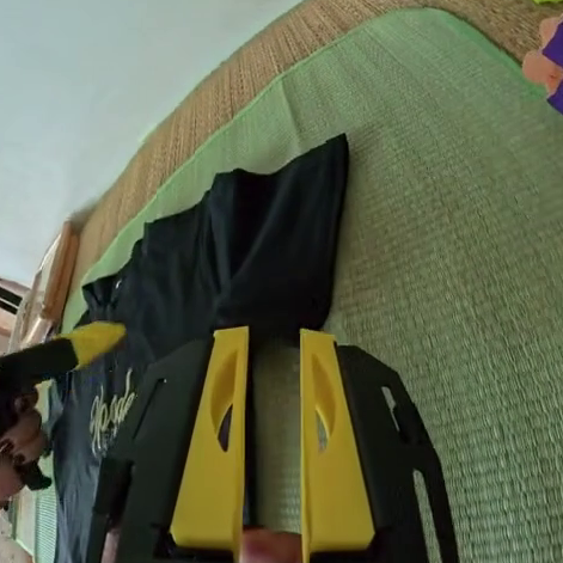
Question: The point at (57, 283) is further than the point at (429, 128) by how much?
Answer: By about 623 millimetres.

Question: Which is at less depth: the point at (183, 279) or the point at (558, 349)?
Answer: Closer: the point at (558, 349)

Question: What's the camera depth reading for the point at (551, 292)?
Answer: Close to 156 millimetres.

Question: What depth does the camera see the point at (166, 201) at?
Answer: It's about 568 millimetres away.

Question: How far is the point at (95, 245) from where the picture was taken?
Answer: The depth is 838 millimetres.

